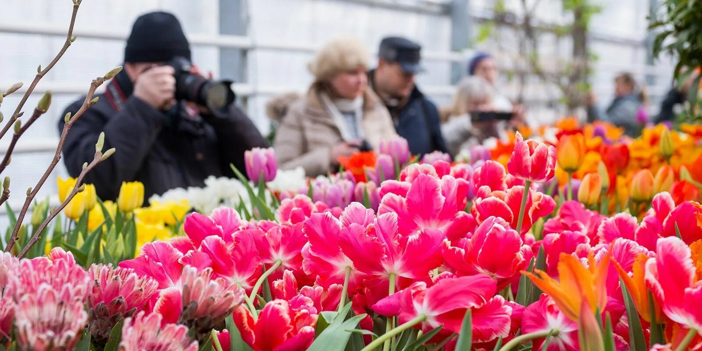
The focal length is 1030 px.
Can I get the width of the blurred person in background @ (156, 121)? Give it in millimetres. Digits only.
549
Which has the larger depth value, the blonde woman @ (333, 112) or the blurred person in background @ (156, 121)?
blonde woman
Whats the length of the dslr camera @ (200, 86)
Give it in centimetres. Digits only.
20.4
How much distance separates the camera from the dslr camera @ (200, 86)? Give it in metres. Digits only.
2.749
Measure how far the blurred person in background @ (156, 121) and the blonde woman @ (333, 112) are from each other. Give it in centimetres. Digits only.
116.9
